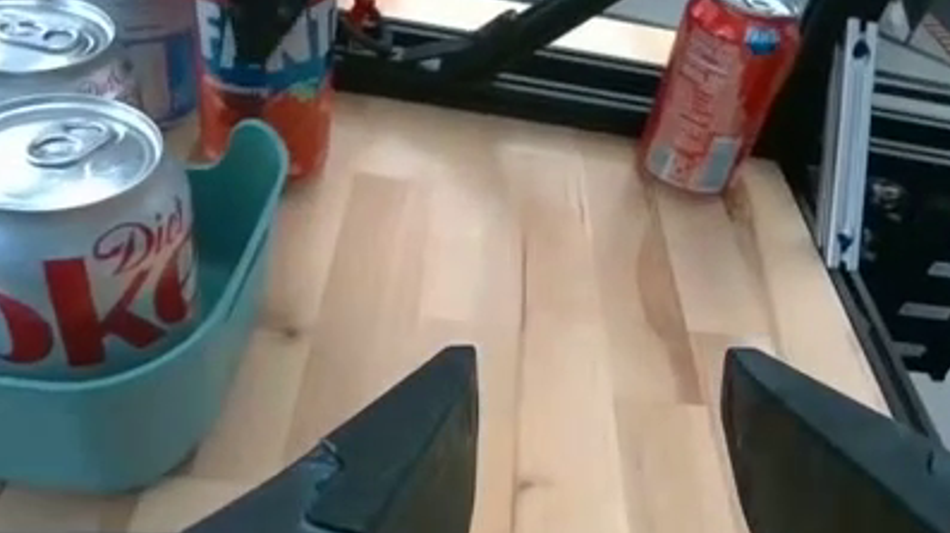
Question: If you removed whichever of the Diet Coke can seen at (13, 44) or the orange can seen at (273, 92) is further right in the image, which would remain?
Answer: the Diet Coke can

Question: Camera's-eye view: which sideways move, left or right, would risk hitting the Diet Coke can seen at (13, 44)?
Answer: left

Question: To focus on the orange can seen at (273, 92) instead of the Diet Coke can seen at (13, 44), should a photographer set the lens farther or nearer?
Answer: farther

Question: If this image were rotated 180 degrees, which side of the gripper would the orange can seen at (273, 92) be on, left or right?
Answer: right

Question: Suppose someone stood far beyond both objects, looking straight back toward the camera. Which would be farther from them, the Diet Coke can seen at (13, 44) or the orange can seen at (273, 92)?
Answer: the Diet Coke can

